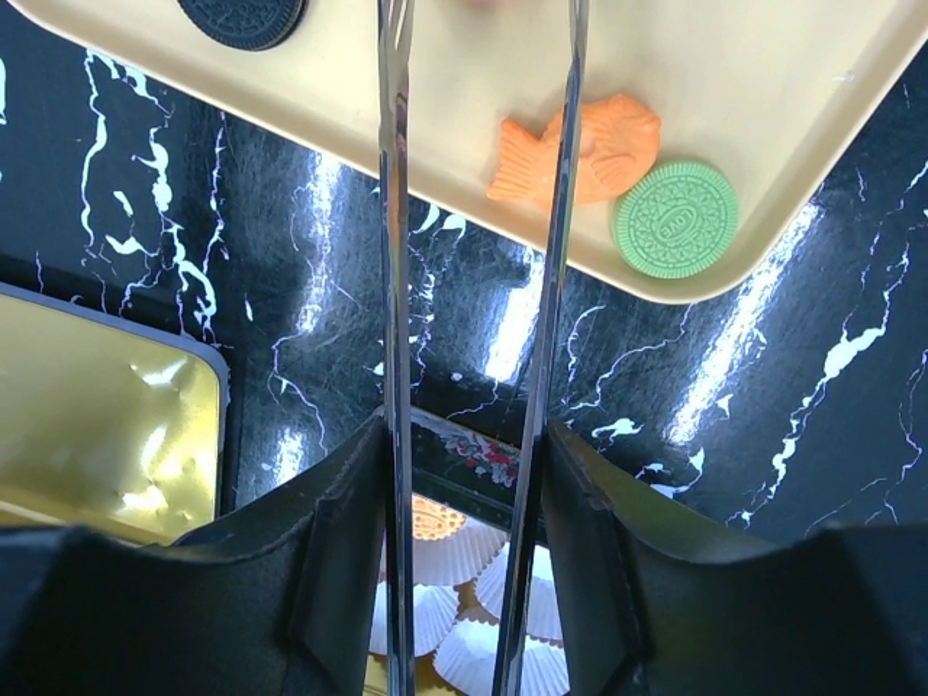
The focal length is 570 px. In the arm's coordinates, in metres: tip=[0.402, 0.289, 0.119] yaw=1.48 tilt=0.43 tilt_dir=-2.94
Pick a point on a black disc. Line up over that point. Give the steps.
Black disc: at (250, 25)
Going straight down, the gripper lands at: (498, 288)
Offset right in the image ≈ -0.086 m
Offset up in the image ≈ 0.100 m
Image right, in the arm's axes = (cos(yaw), sin(yaw)) = (cos(1.48), sin(1.48)) = (0.091, 0.996)
Image up, in the arm's axes = (-sin(yaw), cos(yaw)) = (-0.996, 0.091)
Move = offset right × image right + offset up × image up = -0.086 × (0.091, 0.996) + 0.100 × (-0.996, 0.091) = (-0.107, -0.077) m
New position = tip + move = (0.402, 0.289) + (-0.107, -0.077) = (0.295, 0.212) m
Length of the move = √((-0.107)² + (-0.077)²) = 0.132 m
Already lined up (within 0.02 m)? 0.132 ≥ 0.02, so no
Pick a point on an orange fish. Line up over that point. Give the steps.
Orange fish: at (619, 137)
Going straight down, the gripper lands at: (498, 288)
Offset right in the image ≈ 0.042 m
Offset up in the image ≈ 0.064 m
Image right, in the arm's axes = (cos(yaw), sin(yaw)) = (cos(1.48), sin(1.48)) = (0.091, 0.996)
Image up, in the arm's axes = (-sin(yaw), cos(yaw)) = (-0.996, 0.091)
Move = offset right × image right + offset up × image up = 0.042 × (0.091, 0.996) + 0.064 × (-0.996, 0.091) = (-0.060, 0.048) m
New position = tip + move = (0.402, 0.289) + (-0.060, 0.048) = (0.342, 0.337) m
Length of the move = √((-0.060)² + 0.048²) = 0.077 m
Already lined up (within 0.02 m)? 0.077 ≥ 0.02, so no
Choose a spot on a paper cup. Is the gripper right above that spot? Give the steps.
Paper cup: at (543, 624)
Going straight down, the gripper lands at: (498, 288)
Offset right in the image ≈ 0.029 m
Offset up in the image ≈ -0.182 m
Image right, in the arm's axes = (cos(yaw), sin(yaw)) = (cos(1.48), sin(1.48)) = (0.091, 0.996)
Image up, in the arm's axes = (-sin(yaw), cos(yaw)) = (-0.996, 0.091)
Move = offset right × image right + offset up × image up = 0.029 × (0.091, 0.996) + (-0.182) × (-0.996, 0.091) = (0.184, 0.012) m
New position = tip + move = (0.402, 0.289) + (0.184, 0.012) = (0.586, 0.301) m
Length of the move = √(0.184² + 0.012²) = 0.184 m
Lined up (within 0.02 m)? 0.184 ≥ 0.02, so no
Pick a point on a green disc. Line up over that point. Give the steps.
Green disc: at (674, 225)
Going straight down, the gripper lands at: (498, 288)
Offset right in the image ≈ 0.067 m
Offset up in the image ≈ 0.032 m
Image right, in the arm's axes = (cos(yaw), sin(yaw)) = (cos(1.48), sin(1.48)) = (0.091, 0.996)
Image up, in the arm's axes = (-sin(yaw), cos(yaw)) = (-0.996, 0.091)
Move = offset right × image right + offset up × image up = 0.067 × (0.091, 0.996) + 0.032 × (-0.996, 0.091) = (-0.026, 0.070) m
New position = tip + move = (0.402, 0.289) + (-0.026, 0.070) = (0.376, 0.359) m
Length of the move = √((-0.026)² + 0.070²) = 0.075 m
Already lined up (within 0.02 m)? 0.075 ≥ 0.02, so no
